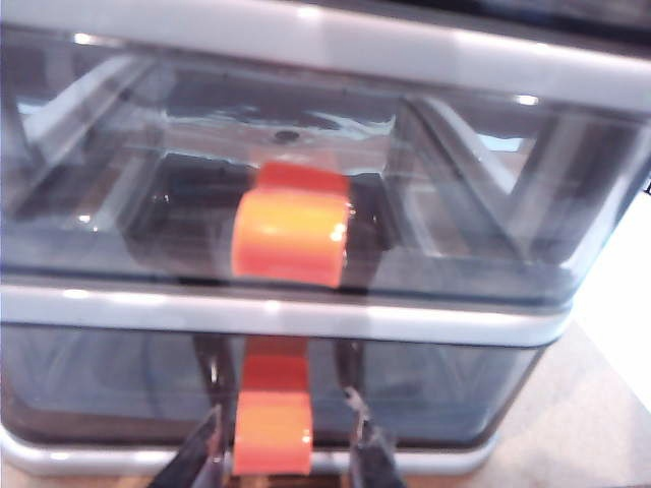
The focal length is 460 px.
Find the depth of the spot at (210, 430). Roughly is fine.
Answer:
approximately 9 cm
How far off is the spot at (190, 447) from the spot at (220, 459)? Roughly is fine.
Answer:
approximately 1 cm
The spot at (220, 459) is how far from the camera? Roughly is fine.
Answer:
approximately 9 cm
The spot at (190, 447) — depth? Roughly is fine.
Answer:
approximately 8 cm
